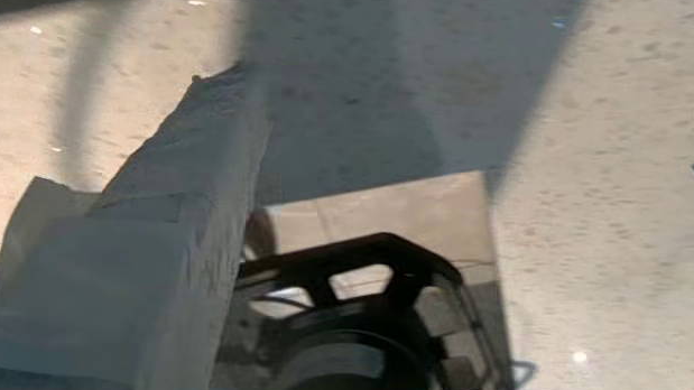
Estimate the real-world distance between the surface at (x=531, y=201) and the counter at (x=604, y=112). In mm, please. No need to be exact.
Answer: 50 mm
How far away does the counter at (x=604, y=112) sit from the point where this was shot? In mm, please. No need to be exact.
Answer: 259 mm
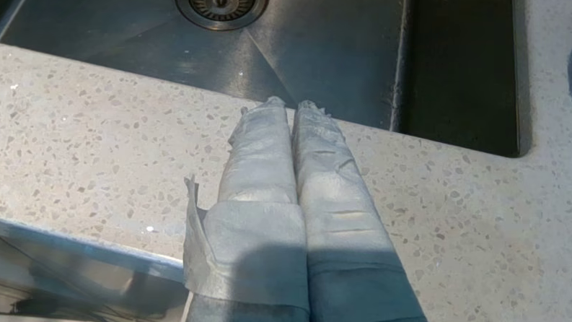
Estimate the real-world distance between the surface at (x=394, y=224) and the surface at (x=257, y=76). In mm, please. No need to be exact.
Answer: 335 mm
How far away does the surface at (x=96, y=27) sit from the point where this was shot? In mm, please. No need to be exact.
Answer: 535 mm
